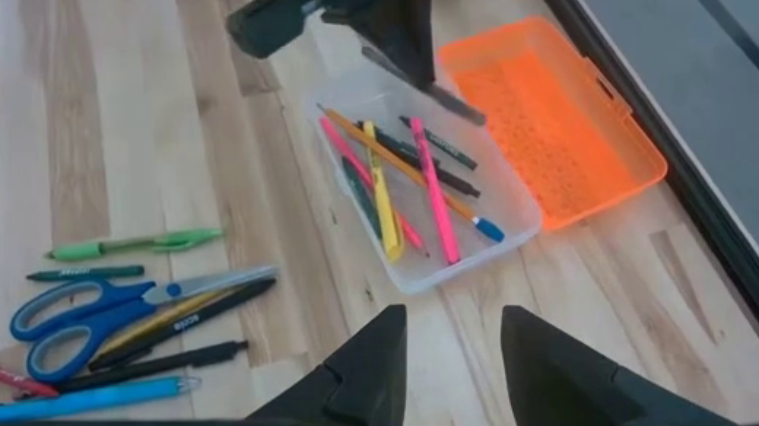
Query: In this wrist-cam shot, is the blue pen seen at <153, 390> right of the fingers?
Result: No.
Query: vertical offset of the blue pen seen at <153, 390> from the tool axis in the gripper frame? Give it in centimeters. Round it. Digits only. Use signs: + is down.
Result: 16
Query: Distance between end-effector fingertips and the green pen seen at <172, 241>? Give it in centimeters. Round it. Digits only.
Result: 35
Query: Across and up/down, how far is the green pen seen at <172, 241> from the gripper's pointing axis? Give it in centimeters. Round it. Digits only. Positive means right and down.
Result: -21, 8
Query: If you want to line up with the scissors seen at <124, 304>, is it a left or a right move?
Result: left
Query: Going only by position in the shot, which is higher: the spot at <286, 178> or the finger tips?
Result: The spot at <286, 178>.
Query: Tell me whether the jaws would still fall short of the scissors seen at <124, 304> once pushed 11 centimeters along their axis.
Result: Yes.
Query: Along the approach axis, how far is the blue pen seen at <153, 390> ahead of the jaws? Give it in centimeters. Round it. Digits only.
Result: 18
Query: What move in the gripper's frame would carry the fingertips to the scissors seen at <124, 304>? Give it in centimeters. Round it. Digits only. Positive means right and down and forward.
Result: -23, 11, 22
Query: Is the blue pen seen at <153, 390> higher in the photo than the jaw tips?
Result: No.
